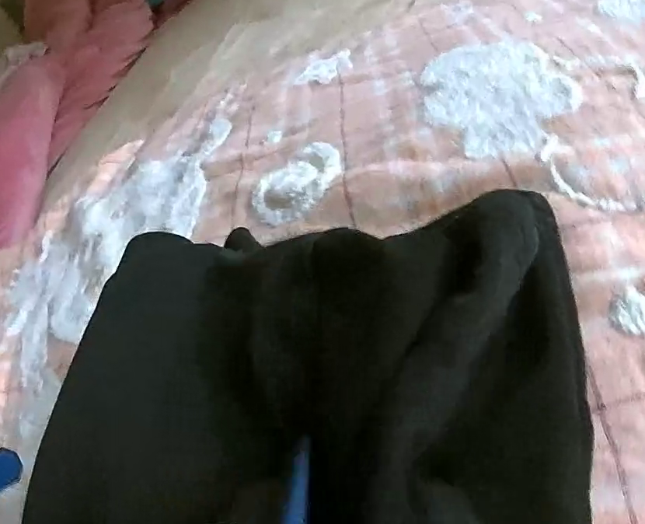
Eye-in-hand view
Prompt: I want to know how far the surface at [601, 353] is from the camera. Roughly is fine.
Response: 0.14 meters

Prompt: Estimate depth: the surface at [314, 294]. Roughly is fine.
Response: 0.16 meters

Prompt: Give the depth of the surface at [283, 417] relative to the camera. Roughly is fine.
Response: 0.14 meters

